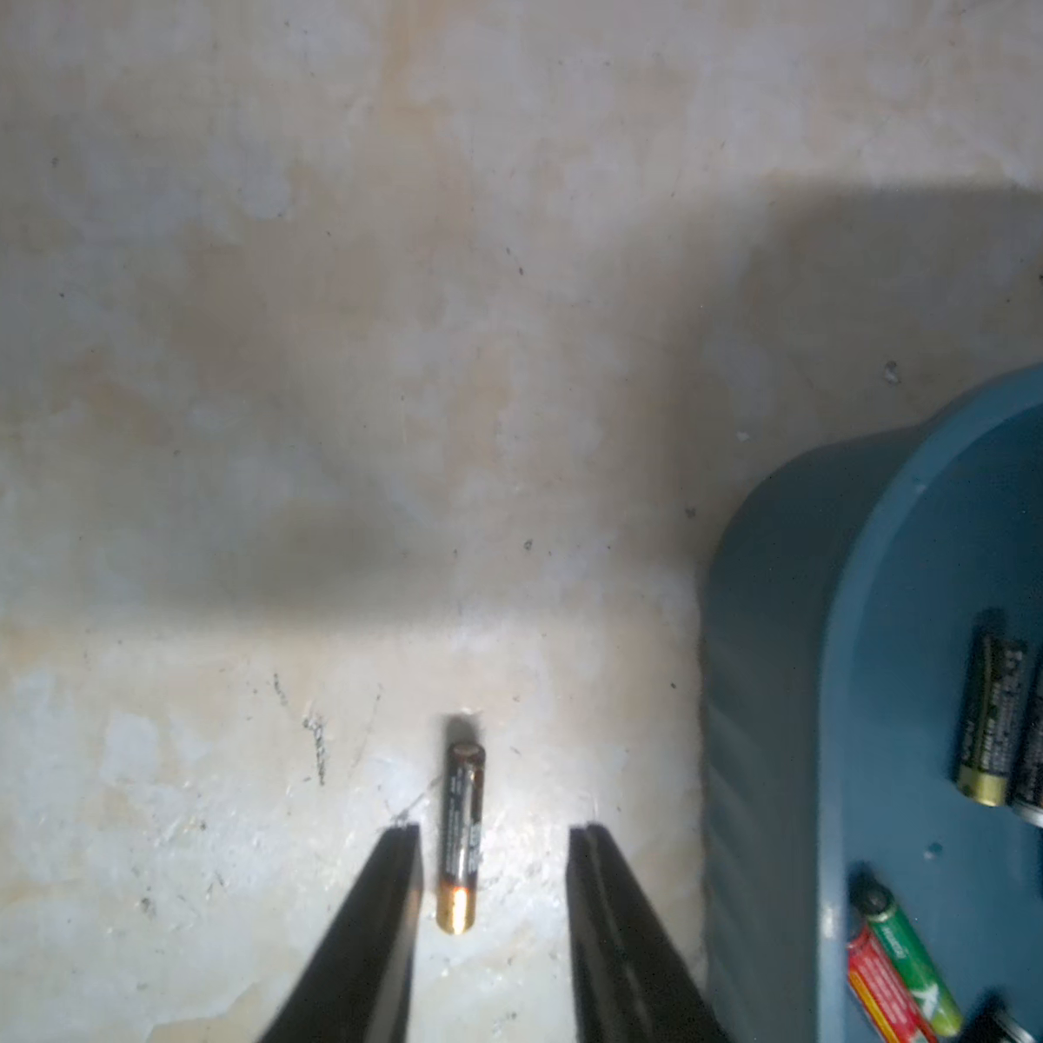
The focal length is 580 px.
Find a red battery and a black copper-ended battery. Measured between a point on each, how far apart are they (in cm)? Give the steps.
Red battery: at (874, 979), depth ~ 15.0 cm
Black copper-ended battery: at (463, 791), depth ~ 14.3 cm
Gap across the image ~ 11.6 cm
Depth gap = 15.0 - 14.3 = 0.7 cm
Straight-line distance = sqrt(gap across the image**2 + depth gap**2) = sqrt(11.6**2 + 0.7**2) = 11.6 cm
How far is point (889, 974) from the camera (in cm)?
15.3
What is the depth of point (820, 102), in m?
0.153
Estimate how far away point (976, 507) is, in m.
0.163
